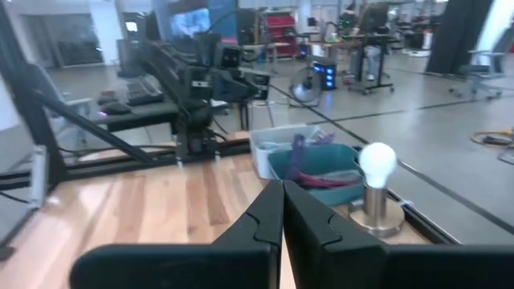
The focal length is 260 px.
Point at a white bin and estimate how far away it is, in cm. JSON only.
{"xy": [277, 135], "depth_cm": 73.6}
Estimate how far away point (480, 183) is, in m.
2.095
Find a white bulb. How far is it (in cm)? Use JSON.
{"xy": [377, 156], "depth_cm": 42.2}
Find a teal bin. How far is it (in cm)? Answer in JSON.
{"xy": [331, 157], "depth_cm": 63.0}
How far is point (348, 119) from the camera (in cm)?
355.0
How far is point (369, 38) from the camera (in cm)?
403.7
